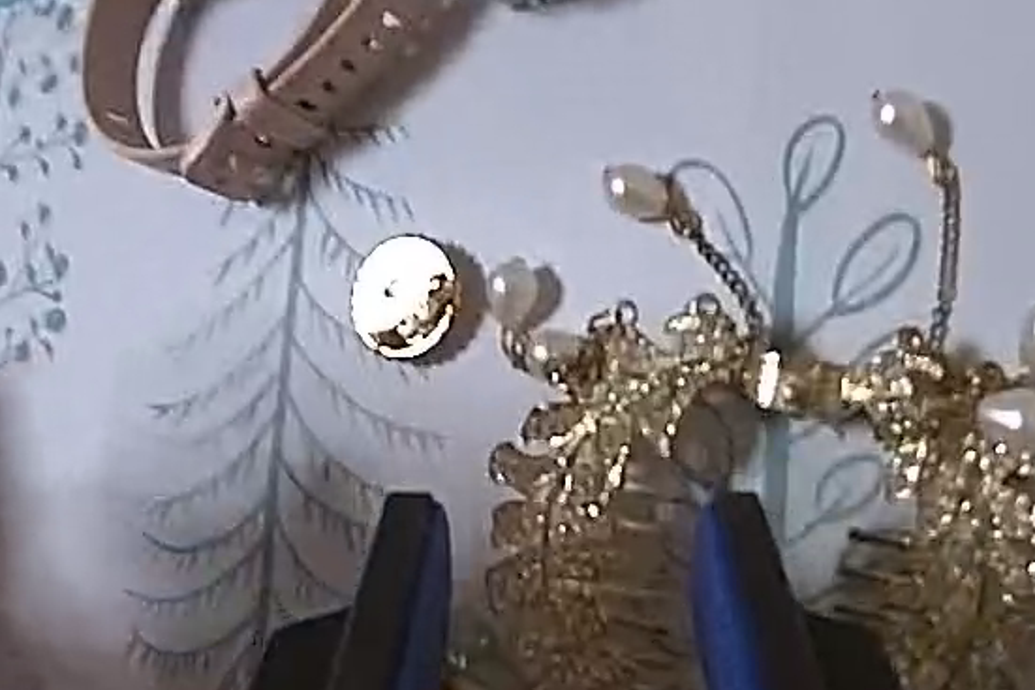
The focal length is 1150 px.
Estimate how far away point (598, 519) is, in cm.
14.6
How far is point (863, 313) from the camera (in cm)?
14.8
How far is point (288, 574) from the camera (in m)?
0.176
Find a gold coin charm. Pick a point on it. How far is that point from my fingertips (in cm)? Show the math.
Where the fingertips would meet: at (578, 546), depth ≈ 12.9 cm
Gold coin charm: at (412, 277), depth ≈ 17.5 cm
Forward = object depth - fingertip depth = 17.5 - 12.9 = 4.6 cm
Right of the fingertips ≈ -2.5 cm
Down from the fingertips ≈ -2.9 cm
Straight-line distance = √(forward² + right² + down²) = √(4.6² + (-2.5)² + (-2.9)²) = 6.0 cm
